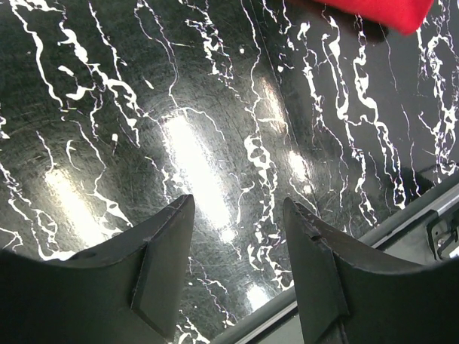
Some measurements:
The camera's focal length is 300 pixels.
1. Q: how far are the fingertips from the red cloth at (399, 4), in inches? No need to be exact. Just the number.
13
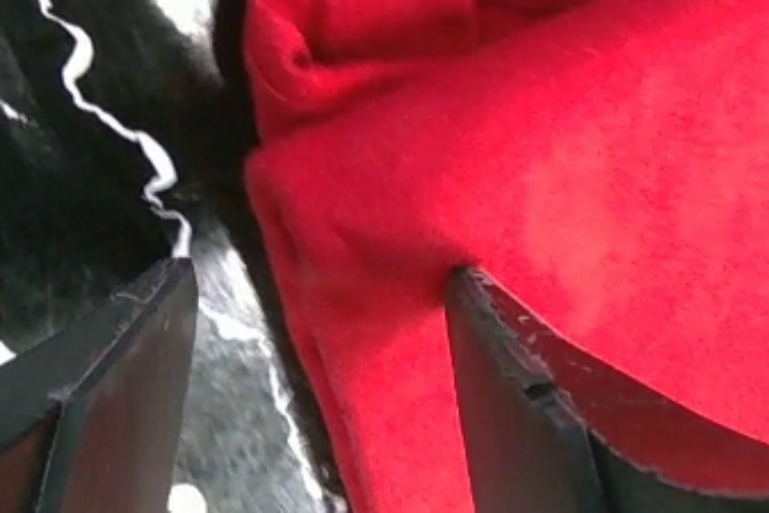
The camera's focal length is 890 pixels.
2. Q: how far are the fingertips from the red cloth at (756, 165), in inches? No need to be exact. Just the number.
3
